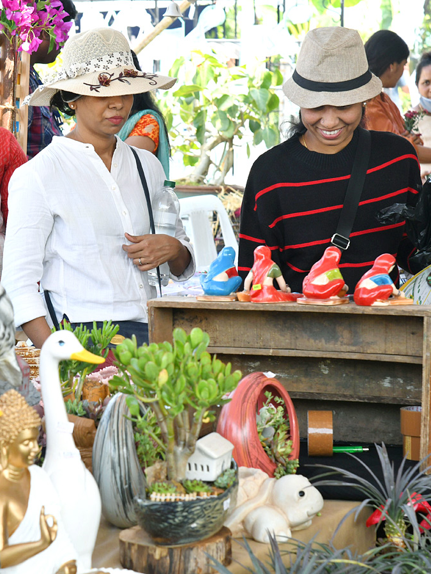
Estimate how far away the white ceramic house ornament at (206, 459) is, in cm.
432.0
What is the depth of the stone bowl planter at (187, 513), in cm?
425.0
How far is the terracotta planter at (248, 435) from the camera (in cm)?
457.0
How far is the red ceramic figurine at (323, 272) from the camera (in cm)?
477.7
